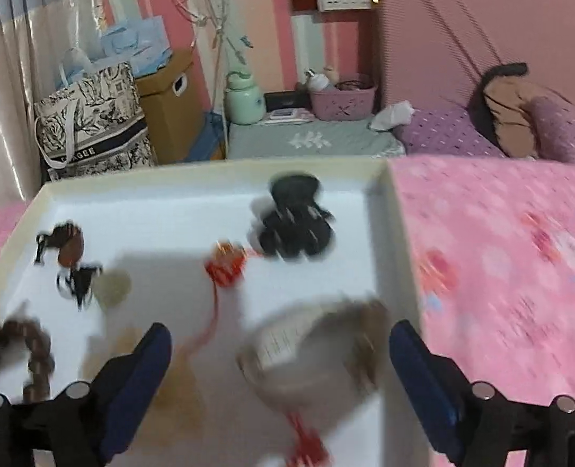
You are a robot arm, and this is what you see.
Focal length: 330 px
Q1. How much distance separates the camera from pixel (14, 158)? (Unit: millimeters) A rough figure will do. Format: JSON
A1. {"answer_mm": 427}

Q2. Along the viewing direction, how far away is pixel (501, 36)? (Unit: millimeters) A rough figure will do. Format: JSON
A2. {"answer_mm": 673}

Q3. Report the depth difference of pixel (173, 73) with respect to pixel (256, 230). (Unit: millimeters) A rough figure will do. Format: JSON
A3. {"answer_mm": 515}

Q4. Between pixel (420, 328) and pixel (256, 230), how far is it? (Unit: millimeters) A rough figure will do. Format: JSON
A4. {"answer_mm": 138}

